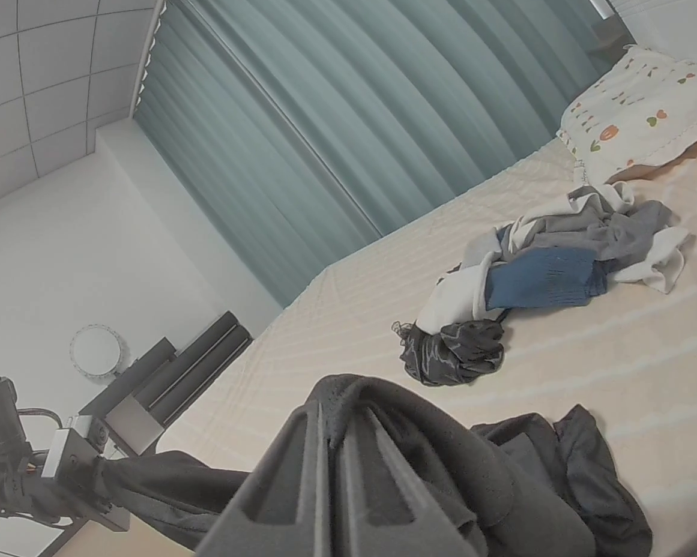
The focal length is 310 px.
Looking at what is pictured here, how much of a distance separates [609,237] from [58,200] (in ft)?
12.852

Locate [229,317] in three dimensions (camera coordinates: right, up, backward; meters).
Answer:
(-1.170, -0.399, -2.953)

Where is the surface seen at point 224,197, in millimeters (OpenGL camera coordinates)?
(-1163, 750, -2704)

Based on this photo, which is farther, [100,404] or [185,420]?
[100,404]

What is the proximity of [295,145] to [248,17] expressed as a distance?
3.043 feet

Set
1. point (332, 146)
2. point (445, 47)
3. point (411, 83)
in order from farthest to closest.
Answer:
point (332, 146) > point (411, 83) > point (445, 47)

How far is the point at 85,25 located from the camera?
4.297ft

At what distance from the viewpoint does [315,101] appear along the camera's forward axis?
1.719 meters

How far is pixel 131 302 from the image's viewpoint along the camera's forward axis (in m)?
2.634

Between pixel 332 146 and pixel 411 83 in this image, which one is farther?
pixel 332 146

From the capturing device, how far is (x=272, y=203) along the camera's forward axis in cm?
244.3

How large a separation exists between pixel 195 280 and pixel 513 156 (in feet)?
9.580

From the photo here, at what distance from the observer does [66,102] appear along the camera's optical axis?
1.781 metres

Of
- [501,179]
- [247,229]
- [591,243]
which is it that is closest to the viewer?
[591,243]

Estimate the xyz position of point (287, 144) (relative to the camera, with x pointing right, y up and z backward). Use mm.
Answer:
(-418, 929, -2020)

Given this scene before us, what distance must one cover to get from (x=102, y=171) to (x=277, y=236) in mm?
2207

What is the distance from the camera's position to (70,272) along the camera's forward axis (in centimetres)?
230.8

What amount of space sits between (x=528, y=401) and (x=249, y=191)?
2.548 metres

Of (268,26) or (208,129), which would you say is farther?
(208,129)

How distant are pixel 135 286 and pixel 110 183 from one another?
3.931 feet

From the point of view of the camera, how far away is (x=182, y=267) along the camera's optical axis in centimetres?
293.1

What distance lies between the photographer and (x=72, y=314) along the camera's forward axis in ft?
7.391

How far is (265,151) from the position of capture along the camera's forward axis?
2.151m
